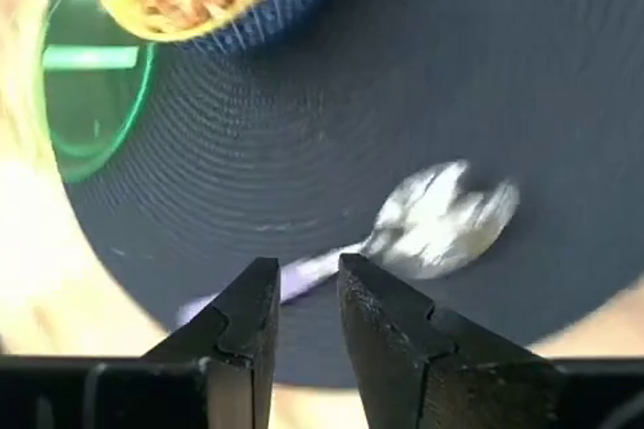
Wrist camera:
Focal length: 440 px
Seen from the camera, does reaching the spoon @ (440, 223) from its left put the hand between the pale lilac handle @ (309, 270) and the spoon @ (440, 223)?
yes
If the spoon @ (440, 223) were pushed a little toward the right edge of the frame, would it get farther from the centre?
yes
